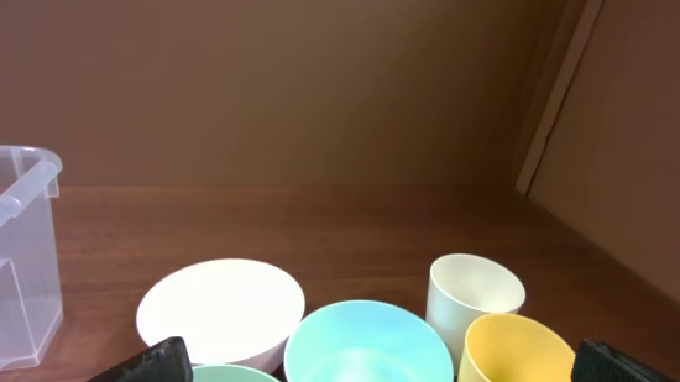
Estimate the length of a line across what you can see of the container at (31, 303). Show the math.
Real size ≈ 15.8 cm
Edge pixels: (31, 147), (31, 366)
Apparent size = 366 − 147 = 219 px
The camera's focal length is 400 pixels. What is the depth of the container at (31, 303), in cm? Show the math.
Depth = focal length × real size ÷ apparent size = 400 × 15.8 ÷ 219 = 28.9 cm
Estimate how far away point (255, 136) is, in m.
0.582
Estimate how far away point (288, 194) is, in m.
0.605
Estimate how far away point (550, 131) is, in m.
0.709
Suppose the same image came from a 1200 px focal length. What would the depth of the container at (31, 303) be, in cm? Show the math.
Depth = focal length × real size ÷ apparent size = 1200 × 15.8 ÷ 219 = 86.6 cm
